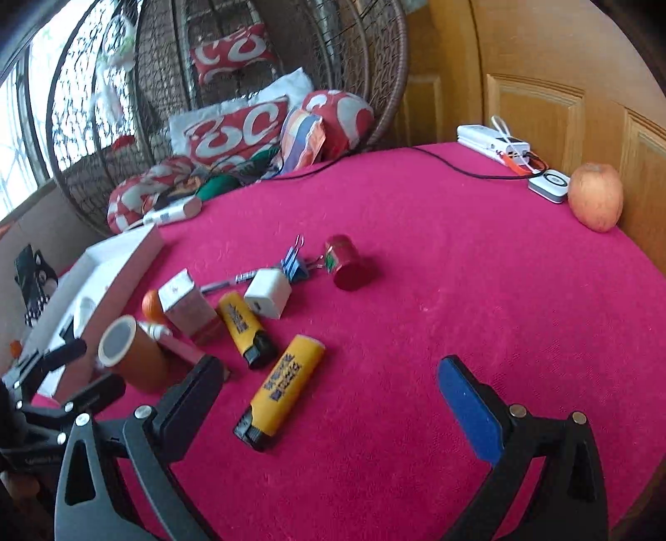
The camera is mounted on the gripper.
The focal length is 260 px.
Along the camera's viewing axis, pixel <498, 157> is 0.33 metres out.
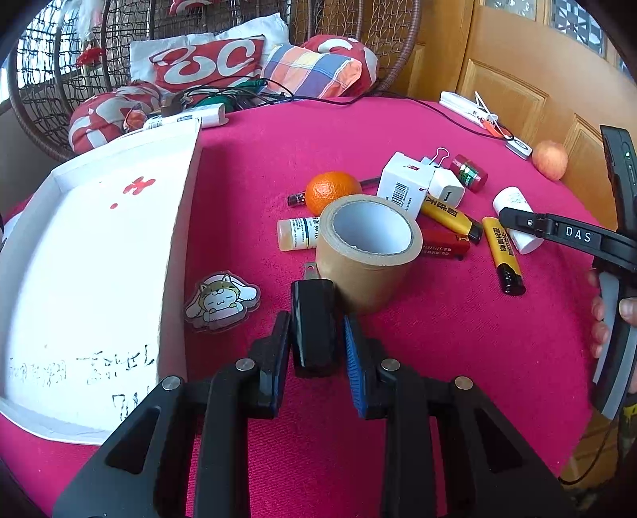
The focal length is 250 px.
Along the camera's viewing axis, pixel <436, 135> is 0.32 metres out.
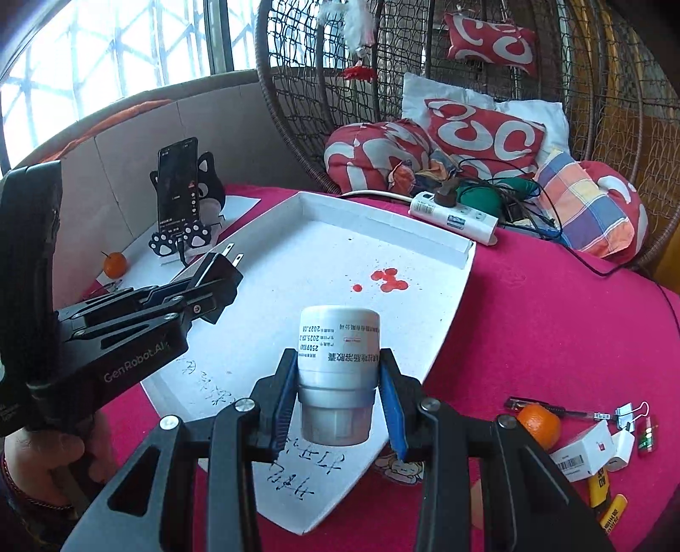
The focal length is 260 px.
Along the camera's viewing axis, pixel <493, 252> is 0.30 metres out.
